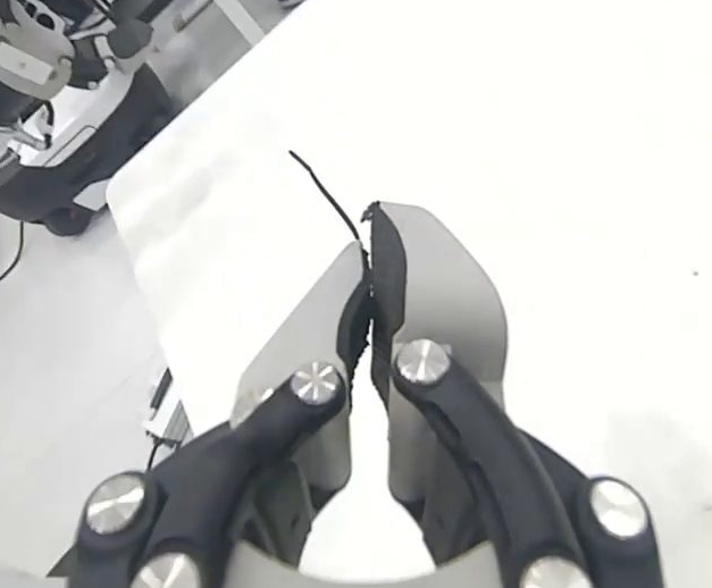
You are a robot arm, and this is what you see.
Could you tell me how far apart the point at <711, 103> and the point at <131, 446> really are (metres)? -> 1.49 m
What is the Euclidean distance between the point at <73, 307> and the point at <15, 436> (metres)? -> 0.44 m
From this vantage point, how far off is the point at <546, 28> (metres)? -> 0.43 m
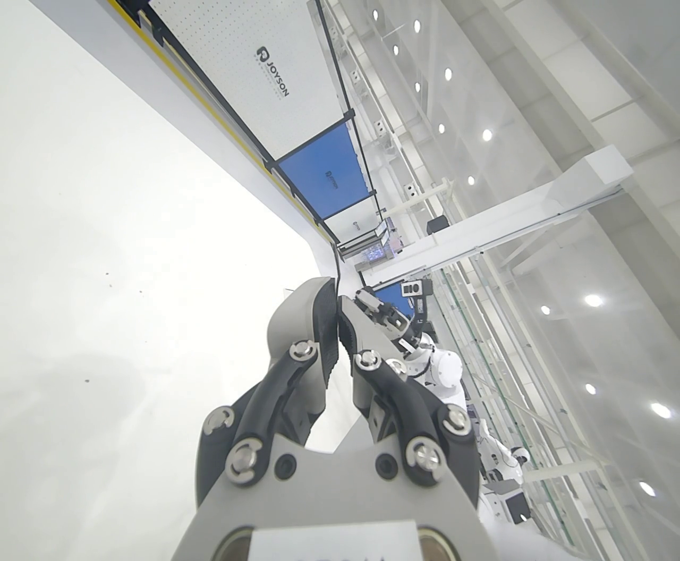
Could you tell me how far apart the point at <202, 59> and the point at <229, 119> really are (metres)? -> 0.44 m
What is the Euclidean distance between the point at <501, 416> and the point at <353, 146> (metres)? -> 5.90 m
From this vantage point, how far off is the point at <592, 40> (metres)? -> 2.78 m
